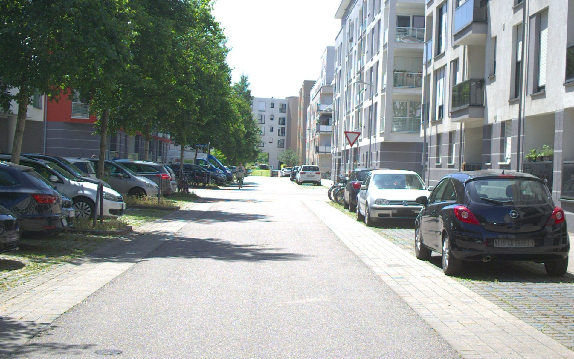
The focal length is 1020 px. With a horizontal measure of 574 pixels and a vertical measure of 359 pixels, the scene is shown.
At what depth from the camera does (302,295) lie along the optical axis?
11.8 m

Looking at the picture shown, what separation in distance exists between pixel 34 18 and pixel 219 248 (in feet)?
19.6

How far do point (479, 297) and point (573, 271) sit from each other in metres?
2.71

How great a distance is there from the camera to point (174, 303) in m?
10.9

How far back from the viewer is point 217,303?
11.1 m

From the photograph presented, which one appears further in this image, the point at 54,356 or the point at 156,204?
the point at 156,204

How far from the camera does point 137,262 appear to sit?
15625 mm

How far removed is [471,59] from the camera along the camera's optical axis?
3901 centimetres

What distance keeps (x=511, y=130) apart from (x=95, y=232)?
1612cm

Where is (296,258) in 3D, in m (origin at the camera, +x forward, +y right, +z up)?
(16.64, 0.18, -1.33)

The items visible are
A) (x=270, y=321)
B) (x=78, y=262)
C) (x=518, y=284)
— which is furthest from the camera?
(x=78, y=262)

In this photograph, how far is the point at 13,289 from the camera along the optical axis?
11.8 meters

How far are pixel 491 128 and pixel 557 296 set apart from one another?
26.3 m

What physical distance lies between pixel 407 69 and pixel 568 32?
125 feet

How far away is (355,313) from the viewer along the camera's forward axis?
10.4m

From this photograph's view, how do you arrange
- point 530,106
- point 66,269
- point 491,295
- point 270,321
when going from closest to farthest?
point 270,321
point 491,295
point 66,269
point 530,106

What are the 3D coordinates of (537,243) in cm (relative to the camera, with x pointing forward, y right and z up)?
(1386, 341, -91)

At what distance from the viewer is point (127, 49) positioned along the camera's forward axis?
21.6m

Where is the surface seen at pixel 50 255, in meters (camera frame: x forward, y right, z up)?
(15.99, -3.66, -1.23)

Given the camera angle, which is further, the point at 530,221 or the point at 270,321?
the point at 530,221

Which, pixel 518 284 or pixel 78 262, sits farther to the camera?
pixel 78 262

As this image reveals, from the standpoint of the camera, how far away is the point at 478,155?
125ft

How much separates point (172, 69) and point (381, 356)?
2686cm
